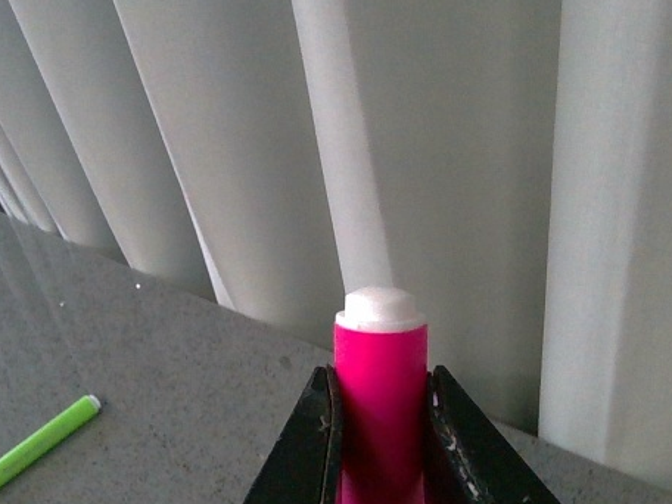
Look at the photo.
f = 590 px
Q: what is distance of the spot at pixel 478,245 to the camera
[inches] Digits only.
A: 14.0
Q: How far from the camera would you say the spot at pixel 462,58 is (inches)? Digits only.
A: 11.4
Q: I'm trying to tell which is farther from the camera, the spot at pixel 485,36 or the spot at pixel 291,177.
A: spot at pixel 291,177
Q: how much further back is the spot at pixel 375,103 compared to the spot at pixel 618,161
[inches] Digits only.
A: 2.8
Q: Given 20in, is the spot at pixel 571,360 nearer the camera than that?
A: Yes
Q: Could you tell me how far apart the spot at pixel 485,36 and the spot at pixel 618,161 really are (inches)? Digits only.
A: 3.9
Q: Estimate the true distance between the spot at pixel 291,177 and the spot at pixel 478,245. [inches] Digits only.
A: 5.4
